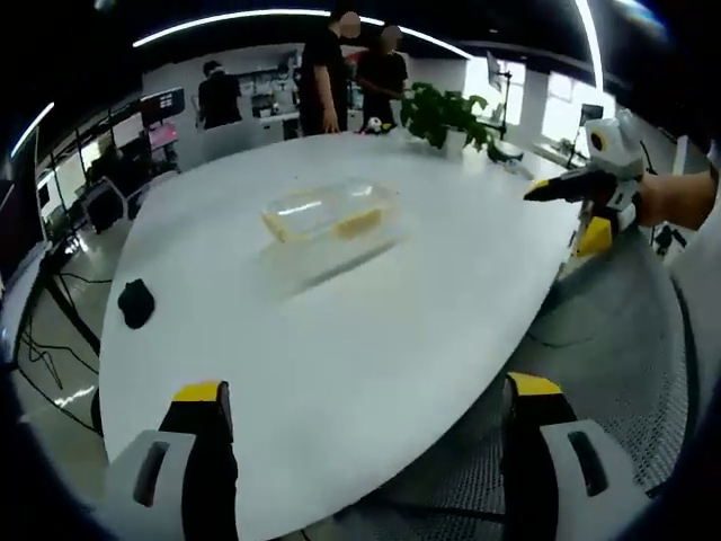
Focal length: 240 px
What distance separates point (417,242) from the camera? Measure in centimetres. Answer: It's about 36.5 centimetres away.
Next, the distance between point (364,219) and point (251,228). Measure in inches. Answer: Approximately 9.1 inches.
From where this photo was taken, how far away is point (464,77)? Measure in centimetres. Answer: 394.2 centimetres or so.
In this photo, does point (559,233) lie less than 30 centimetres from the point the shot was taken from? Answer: nope
